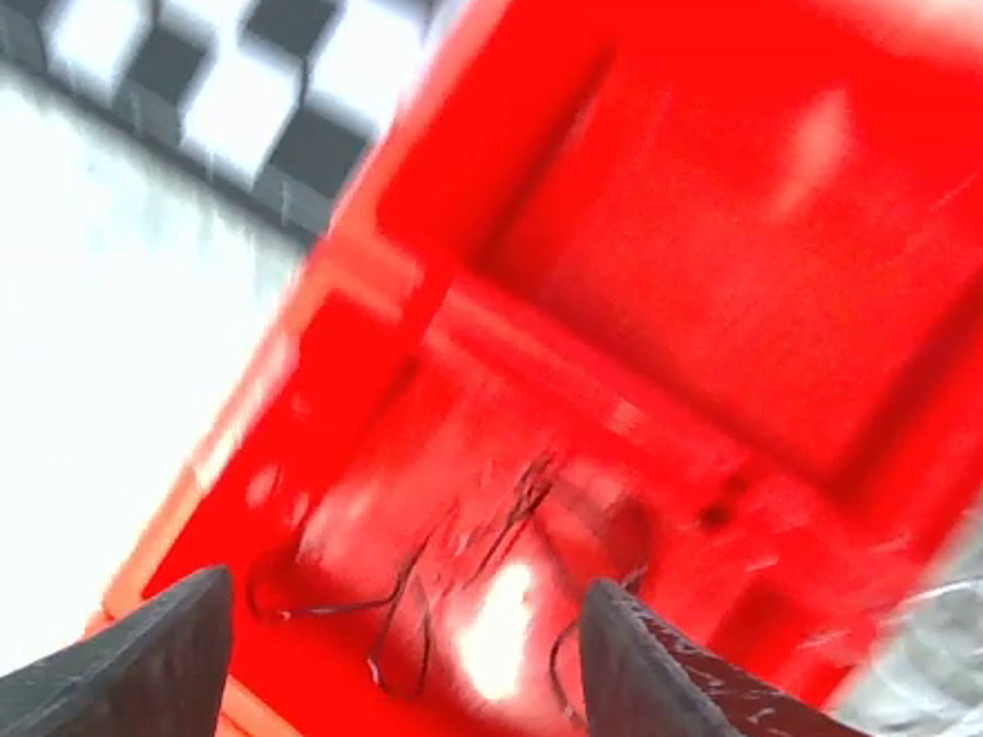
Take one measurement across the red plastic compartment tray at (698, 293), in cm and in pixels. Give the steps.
Real size ≈ 17.8 cm
Edge pixels: (340, 214), (888, 614)
Size in pixels = √((888 − 340)² + (614 − 214)²) = 678 px
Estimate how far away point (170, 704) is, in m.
0.117
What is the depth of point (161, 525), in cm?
24.4
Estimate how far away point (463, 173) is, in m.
0.255
